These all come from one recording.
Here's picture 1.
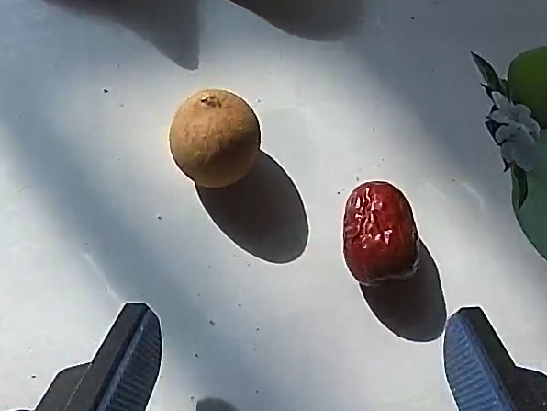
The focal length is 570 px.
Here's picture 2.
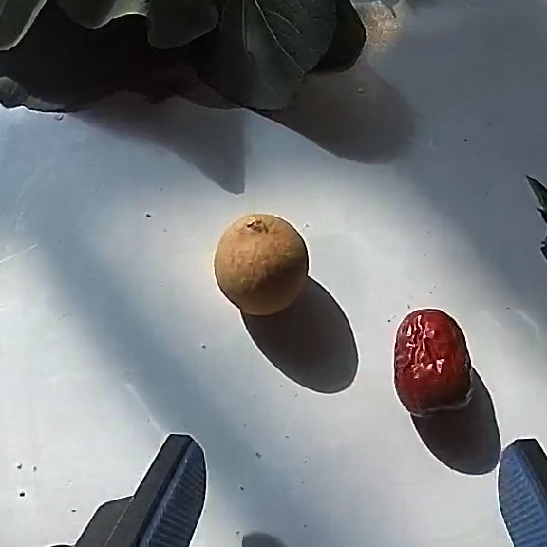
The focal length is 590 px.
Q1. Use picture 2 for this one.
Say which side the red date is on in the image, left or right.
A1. Right

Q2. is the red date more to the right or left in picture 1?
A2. Right

